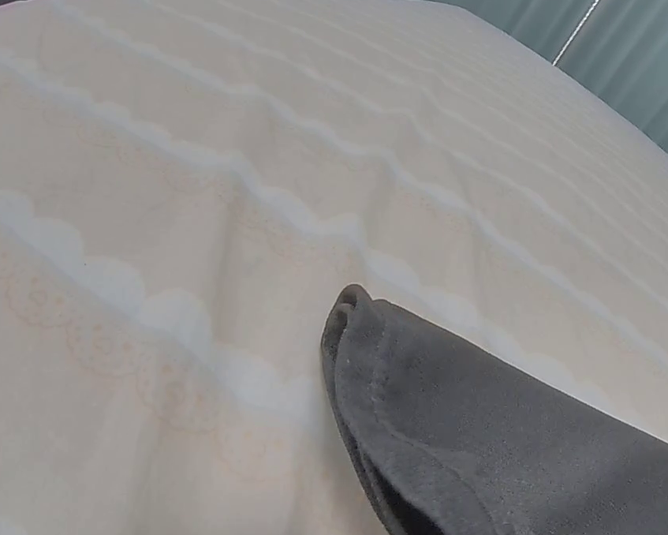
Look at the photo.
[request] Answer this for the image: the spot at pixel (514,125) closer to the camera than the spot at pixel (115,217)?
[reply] No
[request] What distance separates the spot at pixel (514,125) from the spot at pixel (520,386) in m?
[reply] 0.342 m or so.
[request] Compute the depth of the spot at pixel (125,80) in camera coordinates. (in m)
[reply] It's about 0.230 m away.
